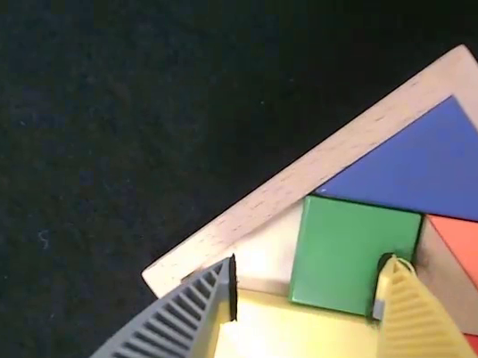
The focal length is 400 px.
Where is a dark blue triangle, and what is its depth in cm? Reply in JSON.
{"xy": [434, 170], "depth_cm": 11.9}
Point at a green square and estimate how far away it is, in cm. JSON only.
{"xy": [350, 254], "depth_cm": 12.7}
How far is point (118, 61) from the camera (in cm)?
12.8
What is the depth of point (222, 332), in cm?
13.5
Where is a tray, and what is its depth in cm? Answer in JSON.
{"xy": [274, 203], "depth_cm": 12.7}
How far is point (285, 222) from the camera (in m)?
0.132
